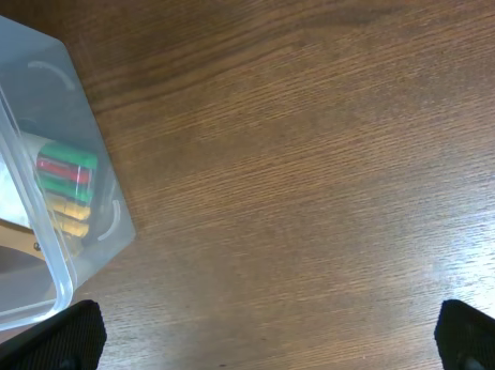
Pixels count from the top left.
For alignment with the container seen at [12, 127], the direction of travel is left.
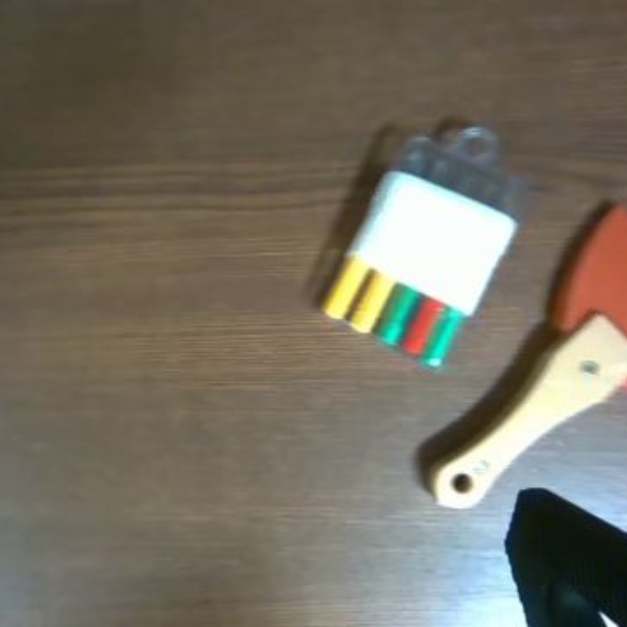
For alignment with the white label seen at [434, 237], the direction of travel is right.
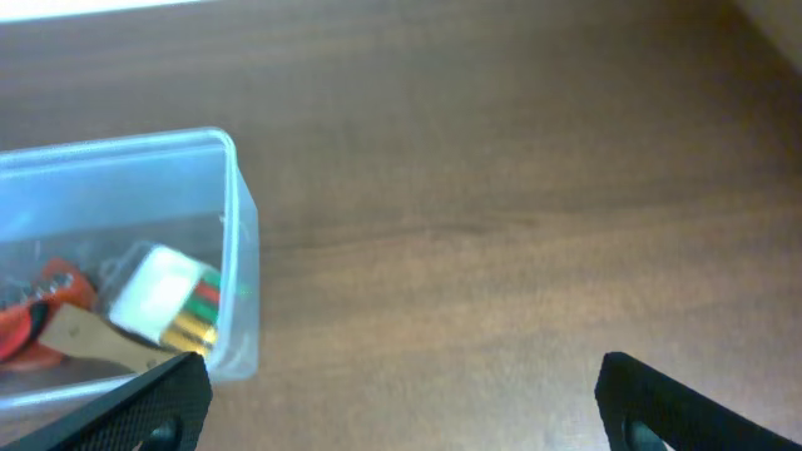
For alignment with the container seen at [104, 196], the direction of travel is left.
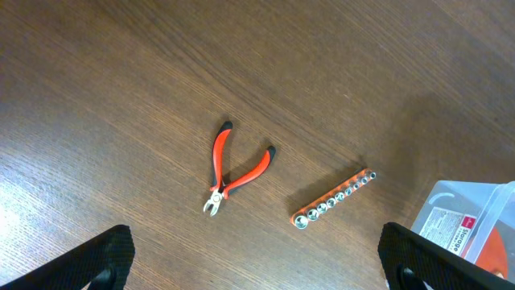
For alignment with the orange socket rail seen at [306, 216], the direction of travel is right.
